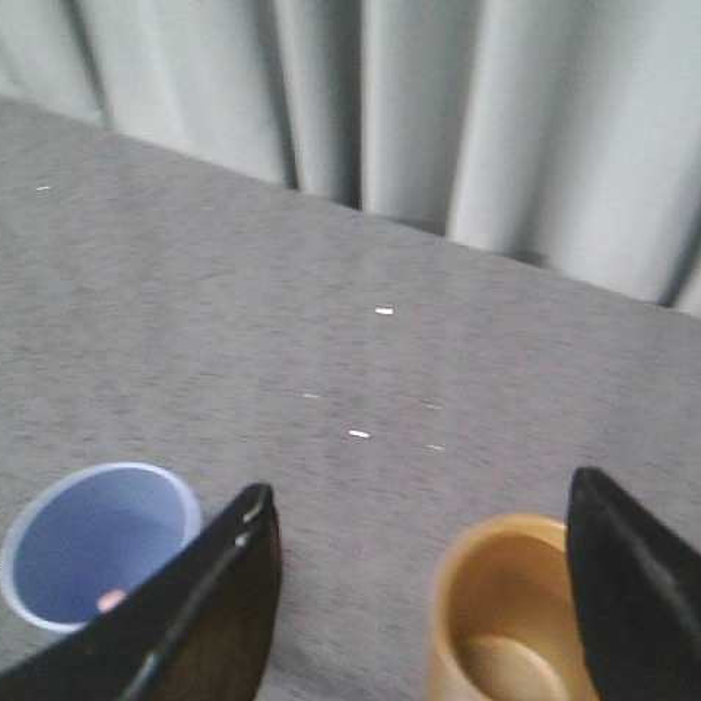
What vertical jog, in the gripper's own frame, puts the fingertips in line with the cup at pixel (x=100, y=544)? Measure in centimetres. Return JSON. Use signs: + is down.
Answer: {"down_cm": 15}
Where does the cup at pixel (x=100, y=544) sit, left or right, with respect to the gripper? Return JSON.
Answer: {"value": "left"}
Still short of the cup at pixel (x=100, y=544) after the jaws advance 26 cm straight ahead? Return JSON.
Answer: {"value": false}
